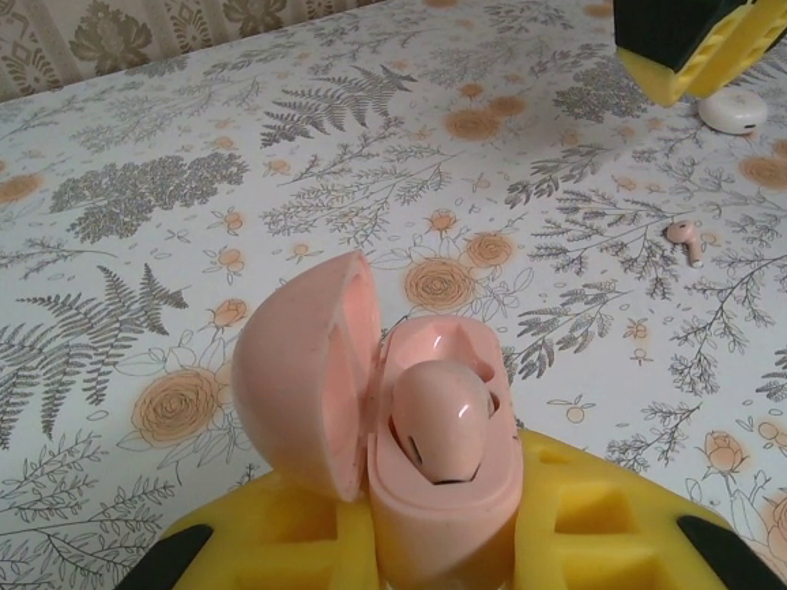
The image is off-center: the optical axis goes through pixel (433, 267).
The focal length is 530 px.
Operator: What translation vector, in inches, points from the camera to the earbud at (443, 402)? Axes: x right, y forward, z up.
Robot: (0.0, 2.5, -0.6)
